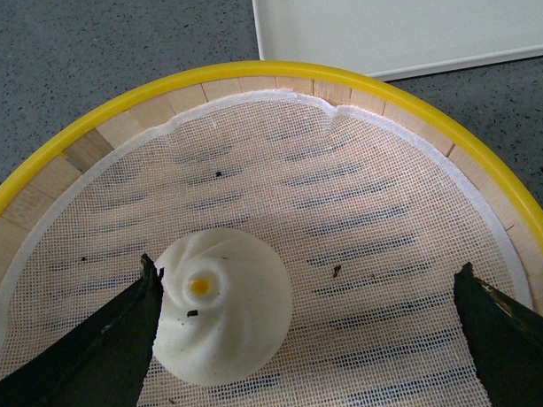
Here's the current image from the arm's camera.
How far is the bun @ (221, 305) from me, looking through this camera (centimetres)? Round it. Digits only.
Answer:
11
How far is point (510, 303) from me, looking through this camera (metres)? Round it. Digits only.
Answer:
0.08
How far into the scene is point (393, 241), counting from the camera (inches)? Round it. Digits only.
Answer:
6
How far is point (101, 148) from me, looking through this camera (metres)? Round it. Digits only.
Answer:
0.16
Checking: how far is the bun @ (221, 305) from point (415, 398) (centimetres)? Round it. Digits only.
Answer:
8
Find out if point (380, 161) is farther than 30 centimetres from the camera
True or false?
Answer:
false
